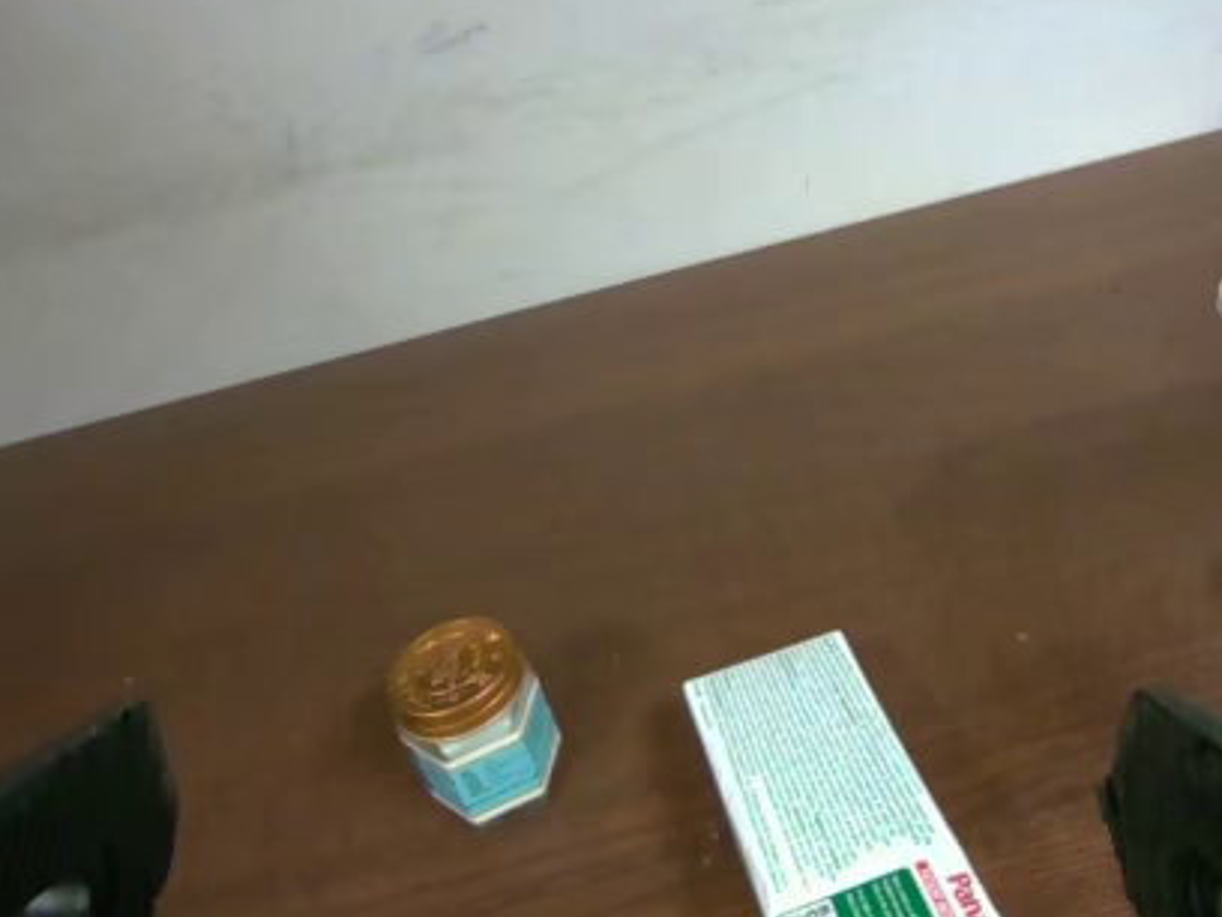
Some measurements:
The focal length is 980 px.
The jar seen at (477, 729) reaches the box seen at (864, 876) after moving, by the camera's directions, 98mm right, 15mm down and 55mm back.
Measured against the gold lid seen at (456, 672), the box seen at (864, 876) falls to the right in the image.
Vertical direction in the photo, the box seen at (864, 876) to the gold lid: up.
